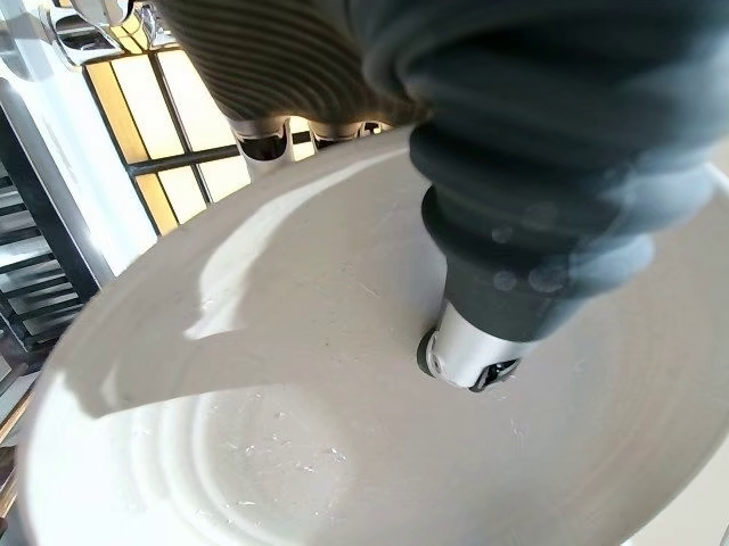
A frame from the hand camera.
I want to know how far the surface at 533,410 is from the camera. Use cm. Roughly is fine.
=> 15 cm
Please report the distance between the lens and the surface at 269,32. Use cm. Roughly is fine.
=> 7 cm
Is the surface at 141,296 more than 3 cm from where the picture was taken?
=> yes
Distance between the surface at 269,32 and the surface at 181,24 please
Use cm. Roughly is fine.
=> 2 cm
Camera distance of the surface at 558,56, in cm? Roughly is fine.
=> 4 cm
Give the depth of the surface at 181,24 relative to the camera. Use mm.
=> 73 mm
